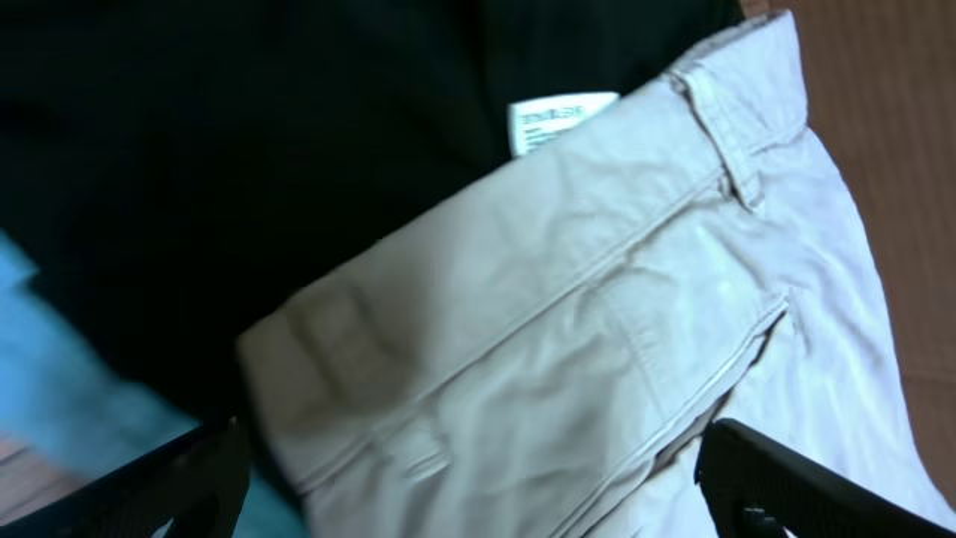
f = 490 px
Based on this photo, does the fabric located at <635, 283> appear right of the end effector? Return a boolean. True
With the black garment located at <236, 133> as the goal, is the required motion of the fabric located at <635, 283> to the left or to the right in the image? Left
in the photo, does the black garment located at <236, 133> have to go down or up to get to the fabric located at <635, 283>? Down
